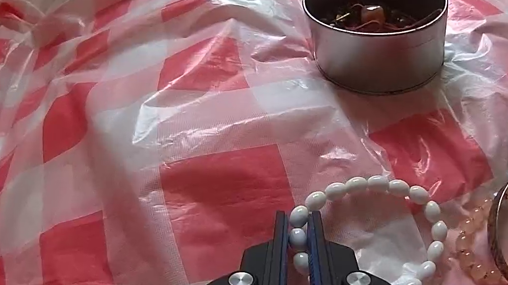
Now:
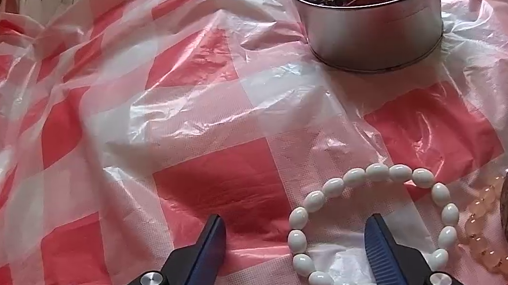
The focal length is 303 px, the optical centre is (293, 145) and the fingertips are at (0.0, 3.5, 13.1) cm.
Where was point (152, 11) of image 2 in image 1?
[162, 12]
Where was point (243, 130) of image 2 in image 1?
[256, 134]
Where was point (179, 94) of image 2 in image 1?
[191, 98]
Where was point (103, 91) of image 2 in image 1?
[111, 88]
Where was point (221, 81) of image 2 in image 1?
[232, 89]
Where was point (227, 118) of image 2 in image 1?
[240, 124]
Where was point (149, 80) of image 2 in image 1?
[160, 82]
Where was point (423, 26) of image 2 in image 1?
[428, 55]
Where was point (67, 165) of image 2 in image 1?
[70, 160]
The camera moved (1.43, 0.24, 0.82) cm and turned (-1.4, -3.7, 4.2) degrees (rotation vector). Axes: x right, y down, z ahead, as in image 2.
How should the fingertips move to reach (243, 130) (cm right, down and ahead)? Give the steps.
In image 1: (256, 134)
Lens distortion: small
Without the rotation = (256, 134) rotated by (1.4, 3.7, -4.2) degrees = (275, 129)
Parallax in x = 275 - 243 = 32 px
Pixels from centre = 275 - 293 = -18 px
Depth = (focal length * move right - pixels from centre * move ahead) / parallax = (303 * 1.43 - (-18) * 0.82) / 32 = (433.29 - (-14.76)) / 32 = 448.05 / 32 = 14.0 cm
Right of the camera = (x - centre x) * depth / focal length = (243 - 293) * 14.0 / 303 = -2.3 cm
Down from the camera = (y - centre y) * depth / focal length = (130 - 145) * 14.0 / 303 = -0.7 cm
Offset = (right, down, depth) - fingertips = (-2.3, -0.7, 14.0) - (0.0, 3.5, 13.1) = (-2.3, -4.2, 0.9) cm
Between the fingers? no
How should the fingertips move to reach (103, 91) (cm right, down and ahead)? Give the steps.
In image 1: (111, 88)
Lens distortion: too large to triangulate
Depth ≈ 17.2 cm
Right of the camera ≈ -12.7 cm
Down from the camera ≈ -3.6 cm
Offset = (right, down, depth) - fingertips = (-12.7, -3.6, 17.2) - (0.0, 3.5, 13.1) = (-12.7, -7.1, 4.1) cm
Between the fingers? no
